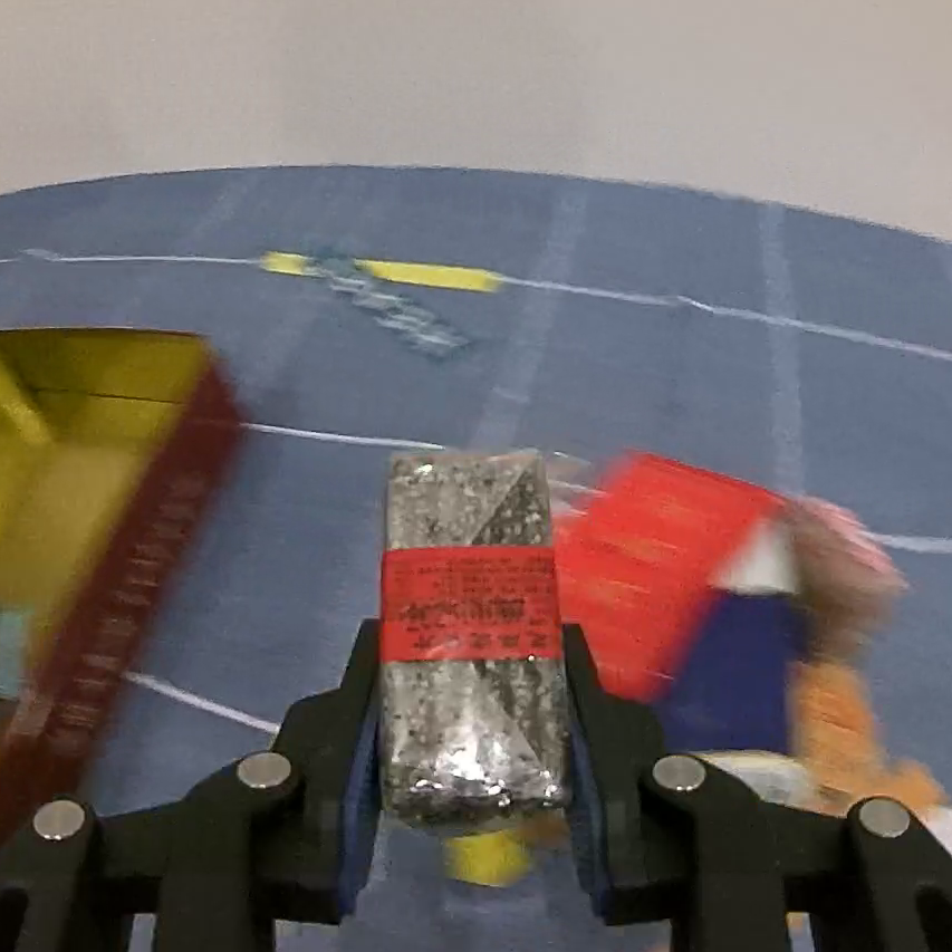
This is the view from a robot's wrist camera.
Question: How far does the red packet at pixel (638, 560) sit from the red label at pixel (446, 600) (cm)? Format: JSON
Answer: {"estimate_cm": 11.6}

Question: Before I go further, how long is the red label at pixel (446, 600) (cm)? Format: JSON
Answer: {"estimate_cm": 2.5}

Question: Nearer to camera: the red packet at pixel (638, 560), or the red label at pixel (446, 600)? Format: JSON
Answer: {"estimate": "red label"}

